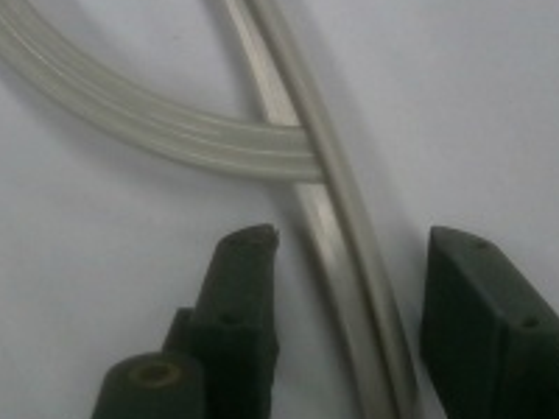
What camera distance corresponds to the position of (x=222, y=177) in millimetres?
106

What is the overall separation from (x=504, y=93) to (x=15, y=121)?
0.293 feet

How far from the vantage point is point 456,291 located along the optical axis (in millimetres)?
77

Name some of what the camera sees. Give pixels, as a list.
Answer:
- hanger (328, 199)

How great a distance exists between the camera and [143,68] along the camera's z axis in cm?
11.3

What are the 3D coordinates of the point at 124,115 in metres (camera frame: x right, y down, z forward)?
(-0.027, -0.016, 0.109)

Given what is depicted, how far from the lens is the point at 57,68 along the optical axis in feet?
0.364

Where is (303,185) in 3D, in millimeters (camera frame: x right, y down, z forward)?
(4, -4, 95)

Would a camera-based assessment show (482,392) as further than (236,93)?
No

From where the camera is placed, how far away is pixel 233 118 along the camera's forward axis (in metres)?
0.104

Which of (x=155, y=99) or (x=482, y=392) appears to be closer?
(x=482, y=392)

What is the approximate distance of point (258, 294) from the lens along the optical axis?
0.237ft

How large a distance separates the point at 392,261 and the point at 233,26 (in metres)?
0.052

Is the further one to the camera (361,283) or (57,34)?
(57,34)

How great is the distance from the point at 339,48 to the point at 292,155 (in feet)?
0.095

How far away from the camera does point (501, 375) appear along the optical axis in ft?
0.213

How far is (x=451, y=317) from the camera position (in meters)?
0.078
